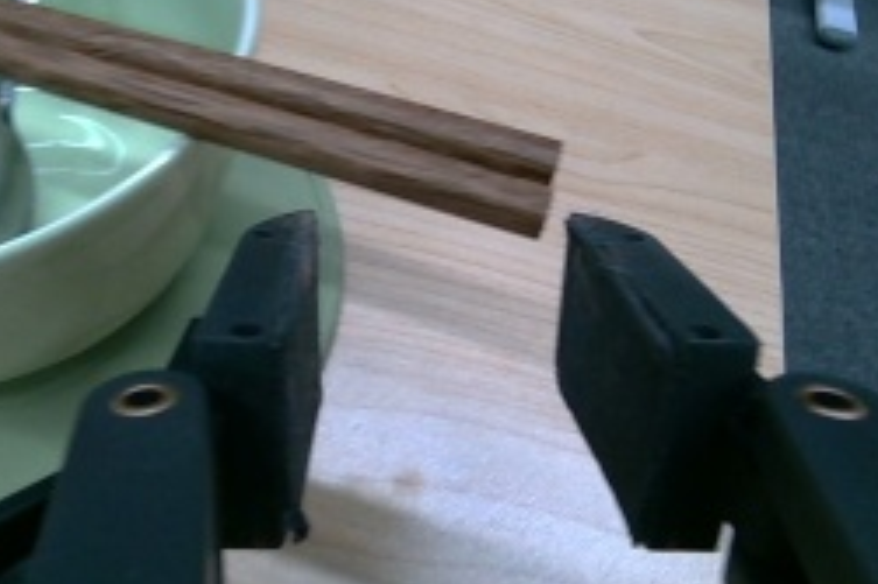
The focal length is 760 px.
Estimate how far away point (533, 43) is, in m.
0.249
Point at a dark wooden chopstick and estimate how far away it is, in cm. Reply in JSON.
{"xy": [459, 166], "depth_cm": 9.9}
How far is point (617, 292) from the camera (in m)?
0.083
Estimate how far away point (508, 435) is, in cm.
16.5
